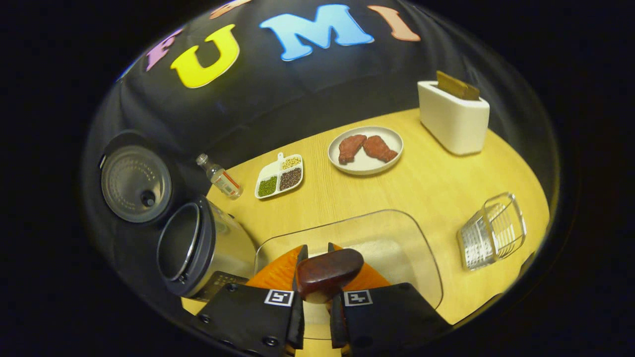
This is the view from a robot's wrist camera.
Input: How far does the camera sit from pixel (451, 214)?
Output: 7.9 inches
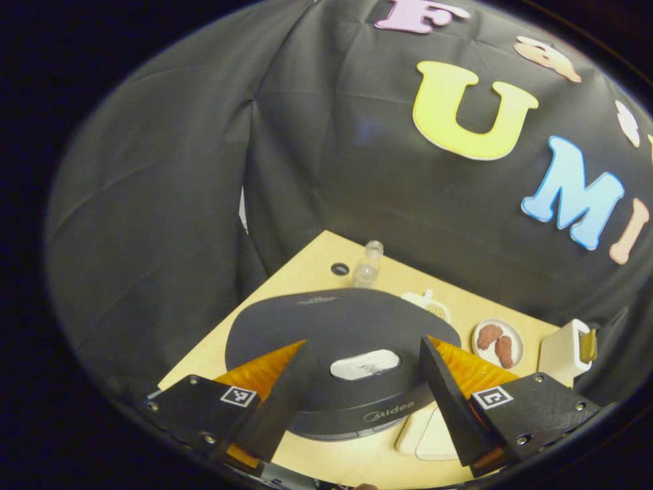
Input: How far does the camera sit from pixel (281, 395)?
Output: 3.1 inches
